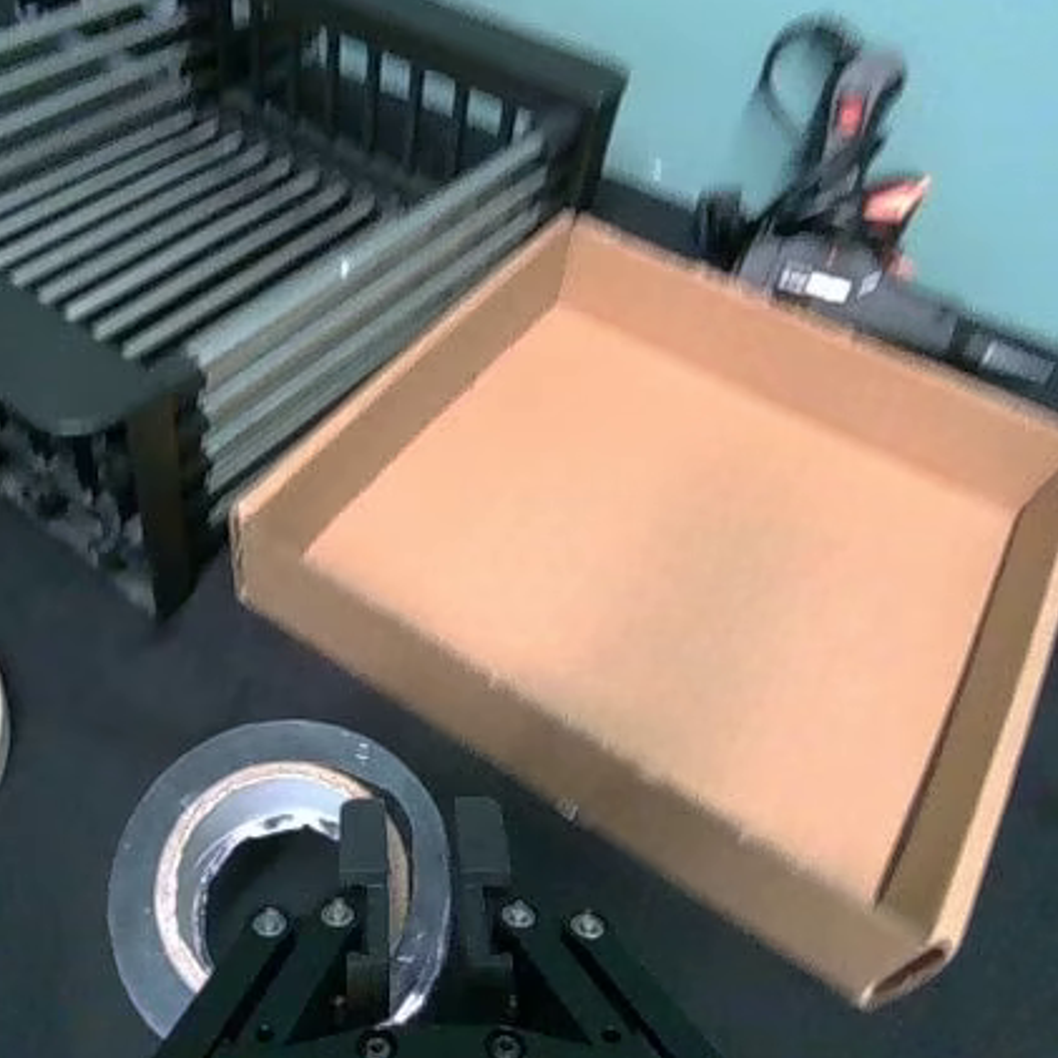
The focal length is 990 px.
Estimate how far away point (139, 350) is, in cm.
35.9
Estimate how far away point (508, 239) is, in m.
0.364
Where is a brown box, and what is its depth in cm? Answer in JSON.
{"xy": [722, 564], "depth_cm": 32.3}
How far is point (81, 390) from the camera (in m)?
0.231
